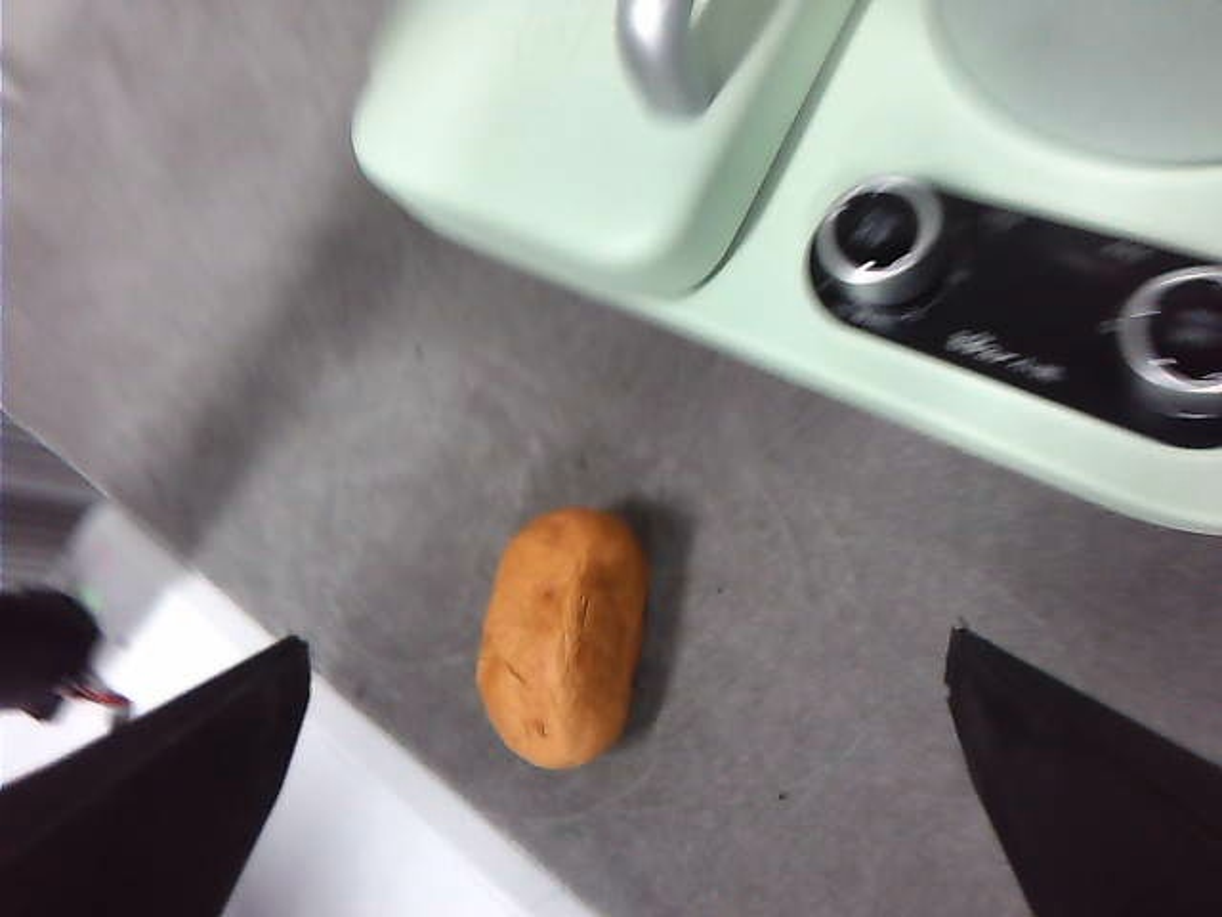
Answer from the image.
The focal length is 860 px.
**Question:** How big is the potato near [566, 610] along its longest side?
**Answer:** Around 0.091 m, longest side.

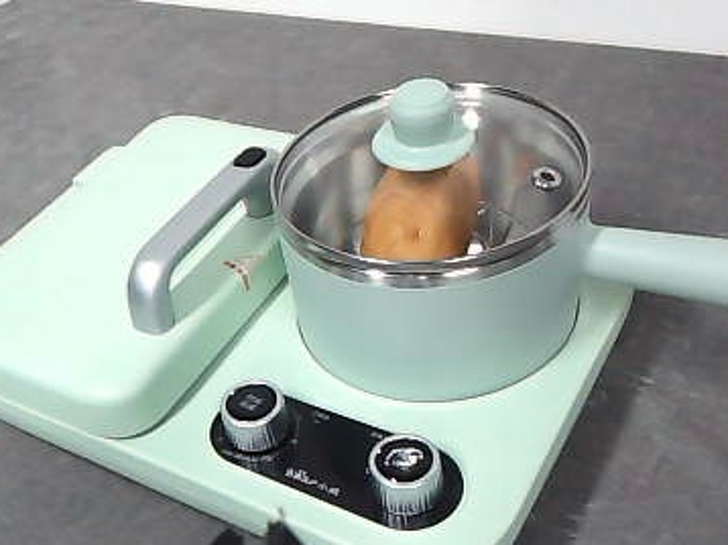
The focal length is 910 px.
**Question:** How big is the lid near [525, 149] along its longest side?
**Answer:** Around 0.152 m, longest side.

